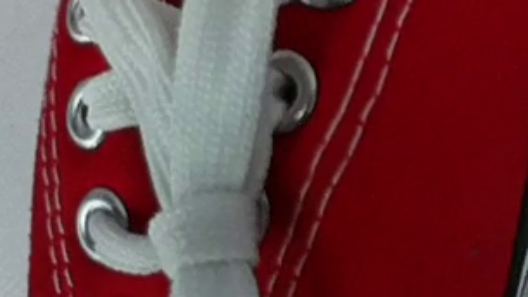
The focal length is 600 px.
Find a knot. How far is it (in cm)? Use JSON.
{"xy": [209, 228], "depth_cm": 6.4}
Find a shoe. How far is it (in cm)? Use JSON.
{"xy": [320, 49], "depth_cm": 7.2}
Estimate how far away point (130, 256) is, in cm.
7.5
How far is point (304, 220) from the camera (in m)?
0.073
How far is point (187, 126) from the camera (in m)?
0.063
